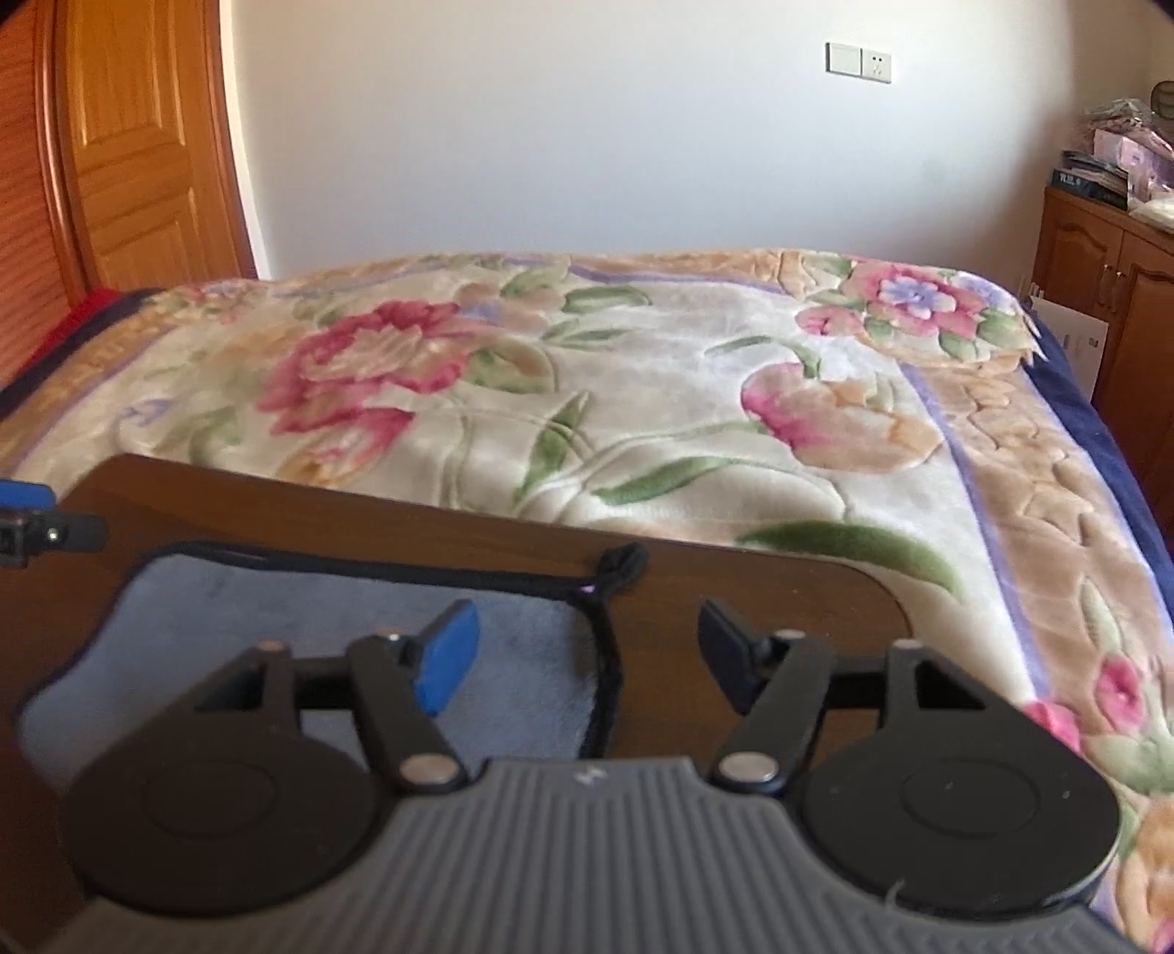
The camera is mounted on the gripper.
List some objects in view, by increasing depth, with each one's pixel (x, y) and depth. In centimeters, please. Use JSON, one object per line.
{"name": "gray cloth", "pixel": [529, 689], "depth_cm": 19.7}
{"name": "floral blanket", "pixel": [886, 420], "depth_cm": 36.4}
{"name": "white wall socket", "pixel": [877, 66], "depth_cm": 87.1}

